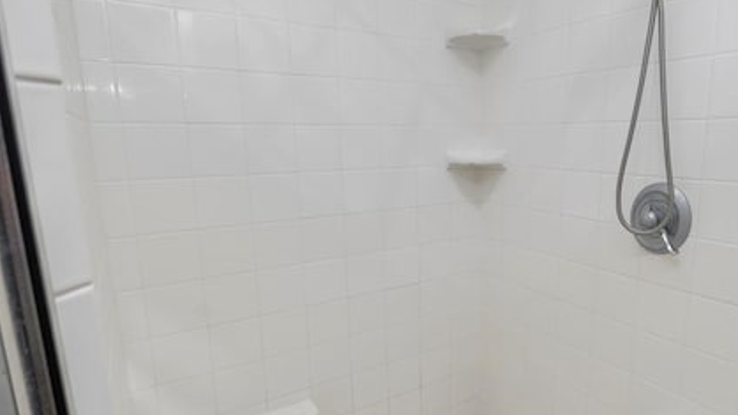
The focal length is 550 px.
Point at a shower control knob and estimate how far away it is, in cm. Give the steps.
Position in the image: (654, 218)
Endpoints: (652, 184), (670, 253)
Size in the image = √((670 - 652)² + (253 - 184)²) = 71 px
True size ≈ 17.2 cm
Distance from the camera = focal length · true size / size in the image = 550 · 17.2 / 71 = 133.2 cm
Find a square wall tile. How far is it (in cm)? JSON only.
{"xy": [87, 377], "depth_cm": 49.8}
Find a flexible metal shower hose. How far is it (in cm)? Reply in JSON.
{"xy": [662, 96], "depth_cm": 125.1}
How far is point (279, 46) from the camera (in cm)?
146.3
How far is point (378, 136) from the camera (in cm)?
166.3
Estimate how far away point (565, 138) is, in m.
1.563
